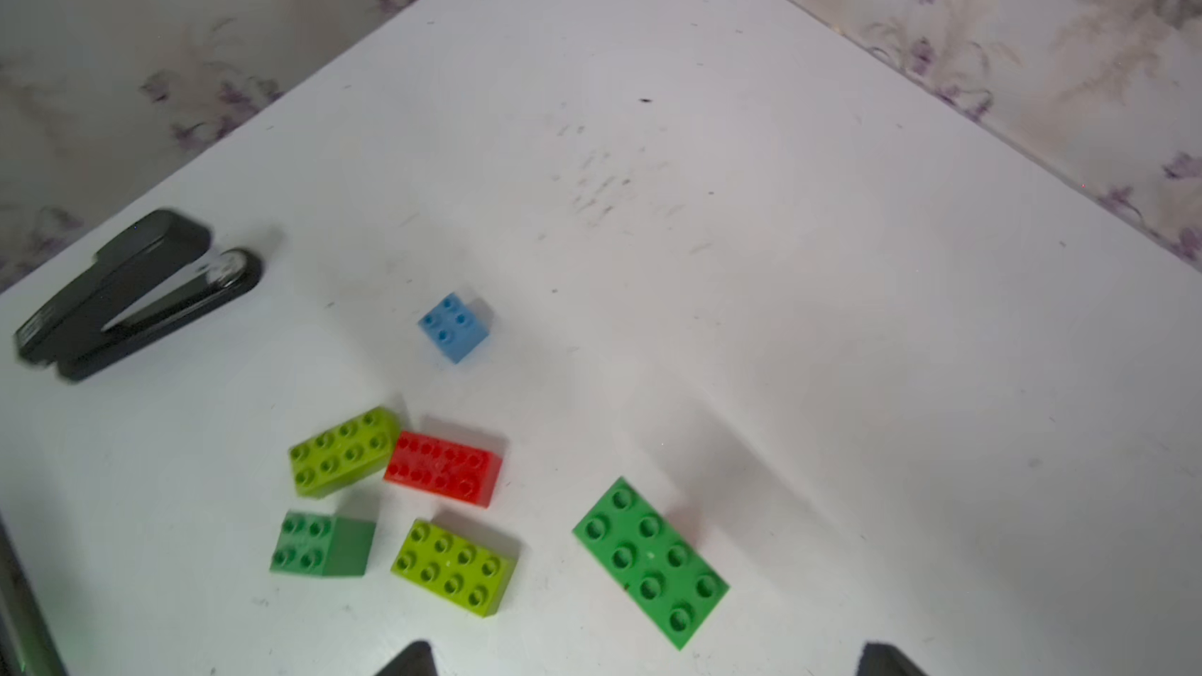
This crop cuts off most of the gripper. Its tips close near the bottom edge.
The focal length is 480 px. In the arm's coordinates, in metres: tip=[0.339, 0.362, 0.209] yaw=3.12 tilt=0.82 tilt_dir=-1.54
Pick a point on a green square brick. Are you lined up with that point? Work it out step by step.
Green square brick: at (665, 576)
Going straight down, the gripper lands at: (655, 630)
Error right in the image ≈ 0.005 m
Error up in the image ≈ 0.020 m
Image right, in the arm's axes = (cos(yaw), sin(yaw)) = (cos(3.12), sin(3.12)) = (-1.000, 0.022)
Image up, in the arm's axes = (-sin(yaw), cos(yaw)) = (-0.022, -1.000)
Move = error right · image right + error up · image up = 0.005 · (-1.000, 0.022) + 0.020 · (-0.022, -1.000) = (-0.005, -0.020) m
Target = tip + move = (0.339, 0.362) + (-0.005, -0.020) = (0.334, 0.342) m
Length of the move = √((-0.005)² + (-0.020)²) = 0.021 m
Lined up (within 0.02 m)? 0.021 ≥ 0.02, so no
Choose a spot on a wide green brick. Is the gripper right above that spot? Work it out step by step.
Wide green brick: at (348, 451)
Going straight down, the gripper lands at: (655, 630)
Error right in the image ≈ -0.198 m
Error up in the image ≈ 0.089 m
Image right, in the arm's axes = (cos(yaw), sin(yaw)) = (cos(3.12), sin(3.12)) = (-1.000, 0.022)
Image up, in the arm's axes = (-sin(yaw), cos(yaw)) = (-0.022, -1.000)
Move = error right · image right + error up · image up = -0.198 · (-1.000, 0.022) + 0.089 · (-0.022, -1.000) = (0.196, -0.093) m
Target = tip + move = (0.339, 0.362) + (0.196, -0.093) = (0.535, 0.269) m
Length of the move = √(0.196² + (-0.093)²) = 0.217 m
Lined up (within 0.02 m)? 0.217 ≥ 0.02, so no
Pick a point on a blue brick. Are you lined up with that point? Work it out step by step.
Blue brick: at (452, 324)
Going straight down, the gripper lands at: (655, 630)
Error right in the image ≈ -0.142 m
Error up in the image ≈ 0.173 m
Image right, in the arm's axes = (cos(yaw), sin(yaw)) = (cos(3.12), sin(3.12)) = (-1.000, 0.022)
Image up, in the arm's axes = (-sin(yaw), cos(yaw)) = (-0.022, -1.000)
Move = error right · image right + error up · image up = -0.142 · (-1.000, 0.022) + 0.173 · (-0.022, -1.000) = (0.138, -0.176) m
Target = tip + move = (0.339, 0.362) + (0.138, -0.176) = (0.477, 0.186) m
Length of the move = √(0.138² + (-0.176)²) = 0.224 m
Lined up (within 0.02 m)? 0.224 ≥ 0.02, so no
